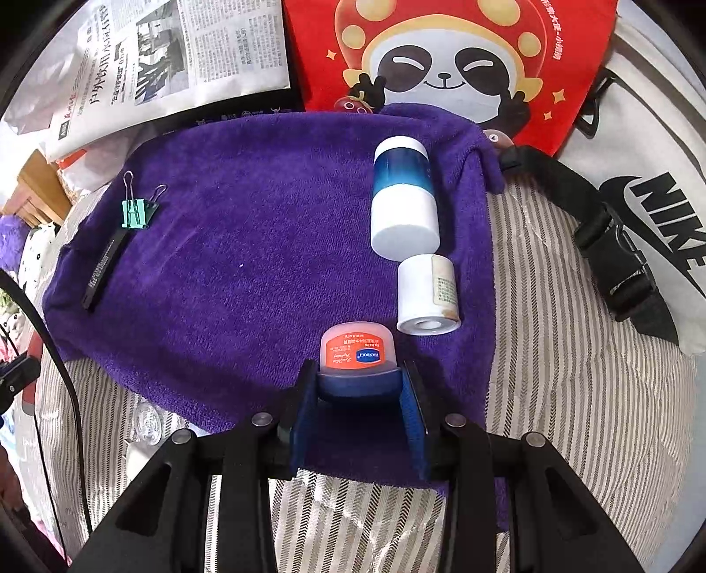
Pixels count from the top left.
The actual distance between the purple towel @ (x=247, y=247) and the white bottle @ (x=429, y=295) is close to twelve centimetres.
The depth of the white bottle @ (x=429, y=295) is eleven centimetres.
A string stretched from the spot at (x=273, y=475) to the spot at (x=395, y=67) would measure twenty-three centimetres.
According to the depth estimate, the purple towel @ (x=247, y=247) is sixteen centimetres from the camera.
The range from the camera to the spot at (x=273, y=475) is six centimetres.
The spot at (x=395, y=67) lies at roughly fourteen centimetres from the camera.
